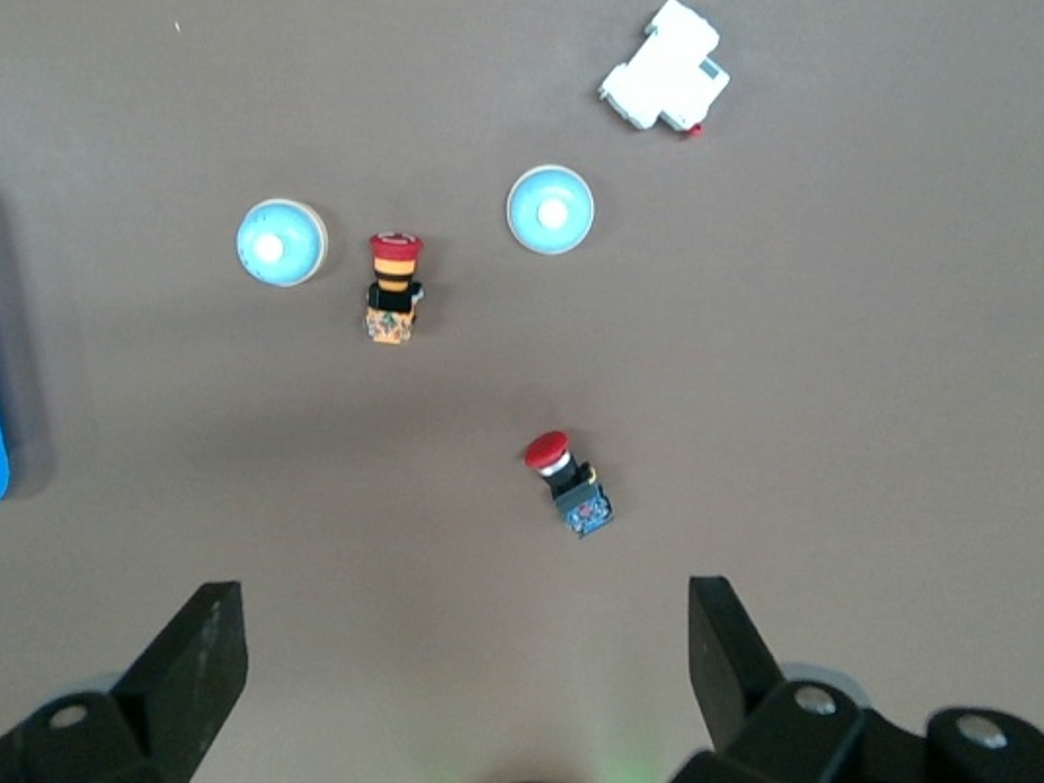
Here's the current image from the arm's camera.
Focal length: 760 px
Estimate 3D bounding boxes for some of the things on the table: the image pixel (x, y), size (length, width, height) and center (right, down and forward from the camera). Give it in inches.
- toy figurine: [393, 299], [3.1, 1.5, 1.2], [-3.7, -3.0, 21.8] in
- toy figurine: [578, 498], [3.2, 1.5, 1.2], [1.5, 2.7, 23.6] in

